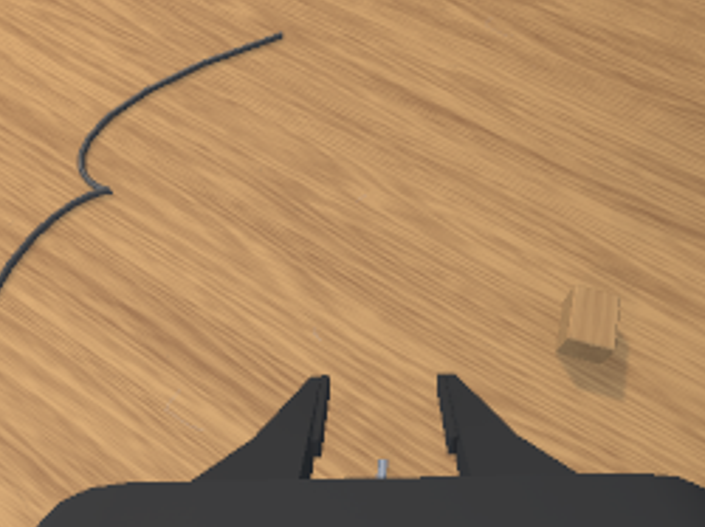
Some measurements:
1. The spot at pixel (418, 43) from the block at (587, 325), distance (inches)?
Roughly 9.2 in in a straight line.
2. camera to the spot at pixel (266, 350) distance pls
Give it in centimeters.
29.5 cm.
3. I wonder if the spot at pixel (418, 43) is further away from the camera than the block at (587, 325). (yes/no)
Yes
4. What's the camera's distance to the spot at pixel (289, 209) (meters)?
It's roughly 0.338 m from the lens.
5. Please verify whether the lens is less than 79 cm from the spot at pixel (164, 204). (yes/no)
Yes
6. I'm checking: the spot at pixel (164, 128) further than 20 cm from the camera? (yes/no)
Yes
